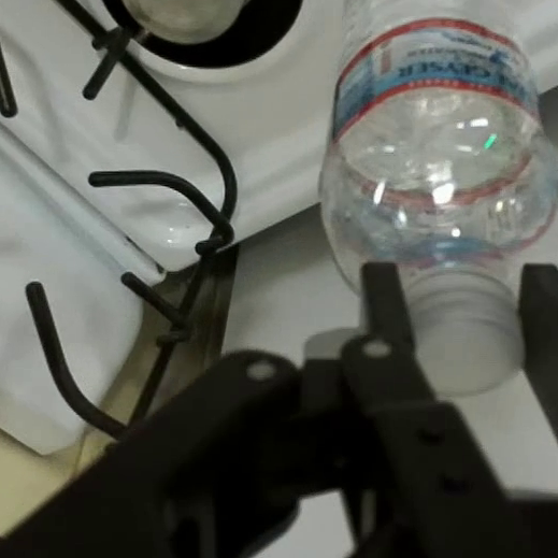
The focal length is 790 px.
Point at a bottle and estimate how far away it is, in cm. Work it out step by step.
Position in the image: (439, 189)
Endpoints: (319, 193), (542, 131)
Size in the image = sqrt((542 - 319)**2 + (193 - 131)**2) = 231 px
True size ~ 5.9 cm
Depth = focal length * true size / size in the image = 790 * 5.9 / 231 = 20.2 cm
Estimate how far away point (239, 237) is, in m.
0.46
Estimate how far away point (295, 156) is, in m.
0.44
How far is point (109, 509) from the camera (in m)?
0.09
